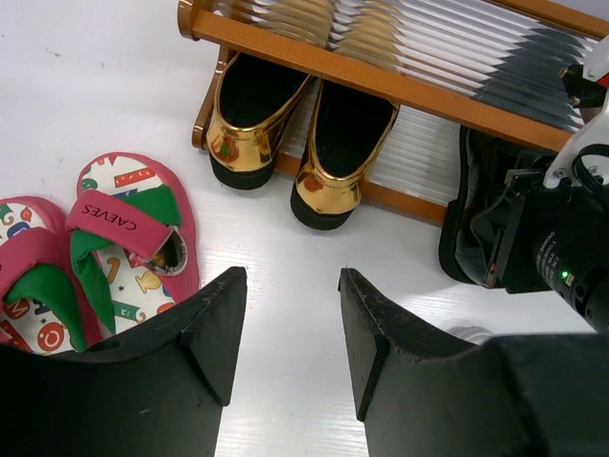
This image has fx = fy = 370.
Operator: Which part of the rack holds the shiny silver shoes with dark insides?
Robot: The shiny shoes with dark insides at the rack are gold, not silver.
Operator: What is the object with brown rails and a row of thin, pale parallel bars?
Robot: A shoe rack
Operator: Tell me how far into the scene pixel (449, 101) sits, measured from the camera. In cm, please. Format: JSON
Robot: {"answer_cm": 30.5}
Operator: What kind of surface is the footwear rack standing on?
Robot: It is standing on a plain, smooth, whitish floor.
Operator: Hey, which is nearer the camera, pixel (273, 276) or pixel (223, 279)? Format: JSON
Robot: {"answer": "pixel (223, 279)"}
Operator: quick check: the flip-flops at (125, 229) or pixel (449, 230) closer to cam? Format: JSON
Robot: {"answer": "flip-flops at (125, 229)"}
